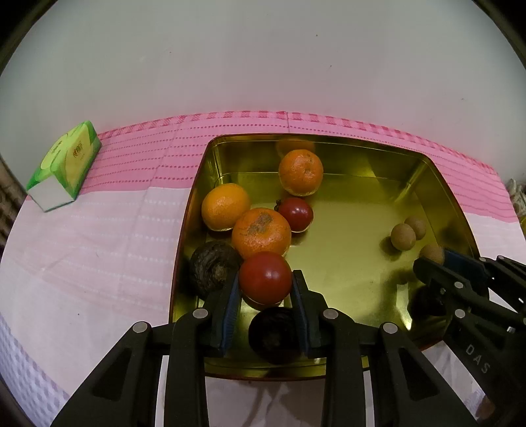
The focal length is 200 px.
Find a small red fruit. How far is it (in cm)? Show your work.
Pixel: (295, 209)
Endpoints: (285, 199), (307, 227)
Size in pixels = √((307 - 285)² + (227 - 199)²) = 36 px
True size ≈ 2.8 cm
Depth = focal length · true size / size in pixels = 200 · 2.8 / 36 = 15.6 cm
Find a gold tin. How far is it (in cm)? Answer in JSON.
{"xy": [373, 184], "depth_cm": 20.0}
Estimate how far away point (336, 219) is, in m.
0.176
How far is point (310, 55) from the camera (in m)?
0.198
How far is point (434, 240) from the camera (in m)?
0.162
